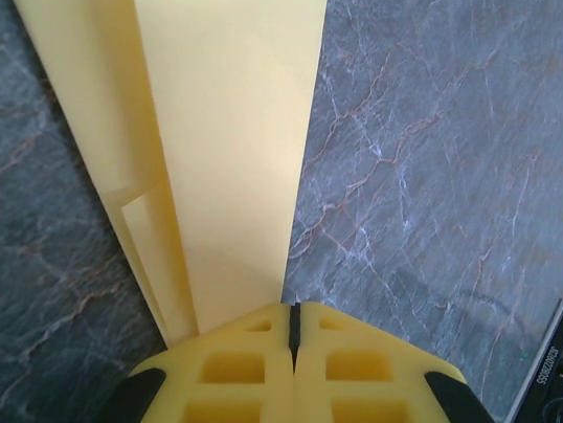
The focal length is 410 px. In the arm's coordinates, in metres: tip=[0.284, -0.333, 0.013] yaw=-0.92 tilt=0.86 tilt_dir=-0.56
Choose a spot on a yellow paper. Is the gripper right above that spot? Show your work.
Yellow paper: at (232, 98)
Where the gripper would land: (282, 320)
Gap right in the picture ≈ -0.014 m
Gap up in the picture ≈ 0.051 m
Picture right, in the arm's axes = (cos(yaw), sin(yaw)) = (cos(-0.92), sin(-0.92)) = (0.606, -0.796)
Picture up, in the arm's axes = (-sin(yaw), cos(yaw)) = (0.796, 0.606)
Move = gap right · picture right + gap up · picture up = -0.014 · (0.606, -0.796) + 0.051 · (0.796, 0.606) = (0.032, 0.042) m
Goal = tip + move = (0.284, -0.333) + (0.032, 0.042) = (0.316, -0.291) m
Distance to move = √(0.032² + 0.042²) = 0.053 m
Lined up (within 0.02 m)? 0.053 ≥ 0.02, so no
